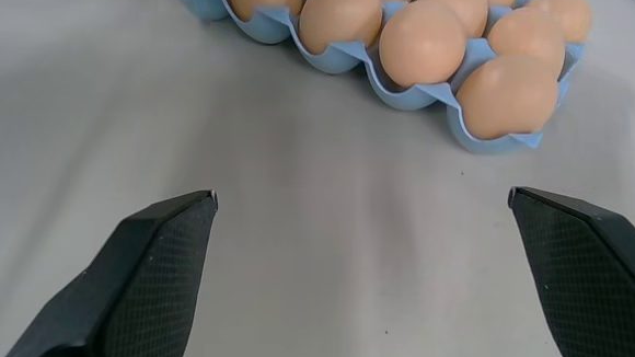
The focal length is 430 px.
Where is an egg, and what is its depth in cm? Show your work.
Pixel: (422, 39)
Opposite edges: (379, 47), (464, 37)
Size in pixels = sqrt((464 - 379)**2 + (47 - 37)**2) = 86 px
Real size ~ 4.2 cm
Distance = focal length * real size / size in pixels = 430 * 4.2 / 86 = 21.0 cm
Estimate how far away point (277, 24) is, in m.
0.240
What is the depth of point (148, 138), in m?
0.208
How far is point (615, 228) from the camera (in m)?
0.072
